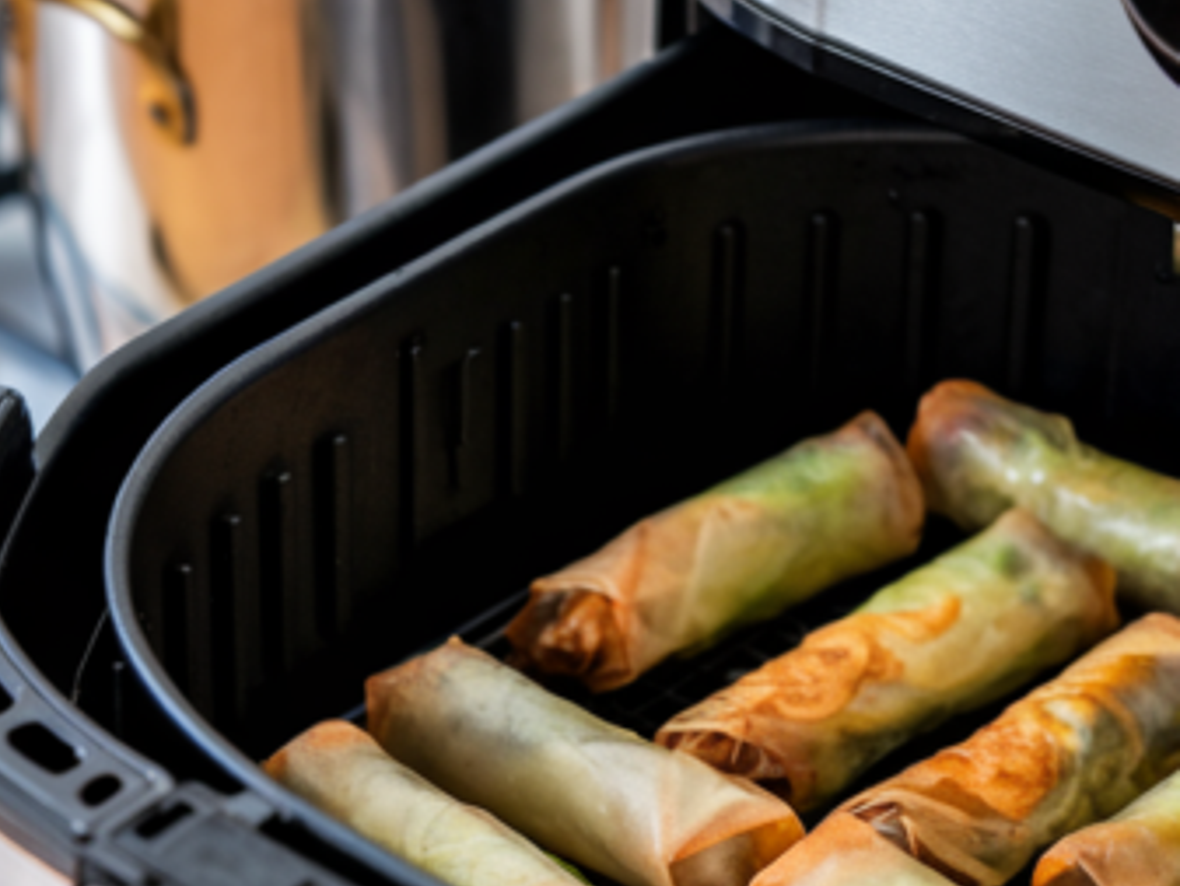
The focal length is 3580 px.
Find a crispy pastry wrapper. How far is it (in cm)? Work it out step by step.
Pixel: (905, 663)
Endpoints: (705, 761), (1101, 562)
Apparent size = sqrt((1101 - 705)**2 + (761 - 562)**2) = 443 px
True size ~ 9.8 cm
Depth = focal length * true size / apparent size = 3580 * 9.8 / 443 = 79.2 cm
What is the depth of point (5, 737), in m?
0.581
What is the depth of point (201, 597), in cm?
70.7
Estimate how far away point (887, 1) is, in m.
0.651
